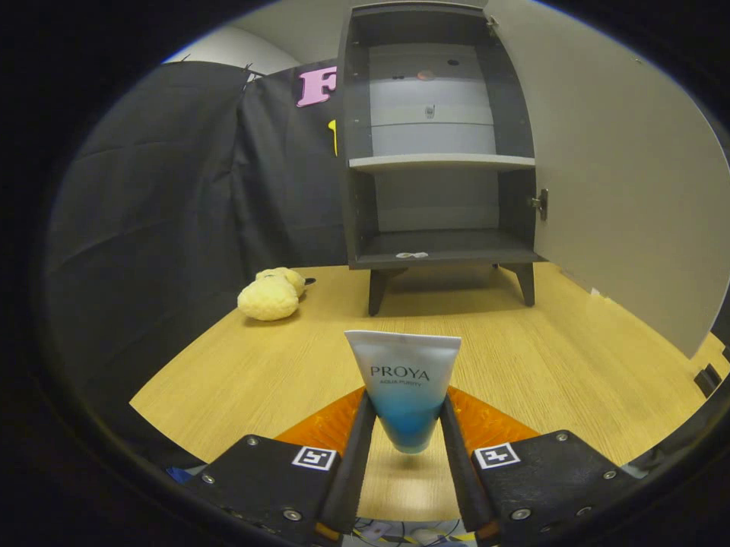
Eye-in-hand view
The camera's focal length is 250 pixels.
<question>Is the distance from the camera to pixel (321, 362) smaller than the distance from the camera to pixel (275, 344)?</question>
<answer>yes</answer>
<question>How far does the camera sit from pixel (553, 191)?</question>
<answer>27.8 cm</answer>
<question>I need to know: is pixel (401, 183) over 70 cm from the camera?</question>
<answer>no</answer>
<question>Distance from camera to pixel (336, 245): does it exceed 200 cm?</question>
<answer>no</answer>
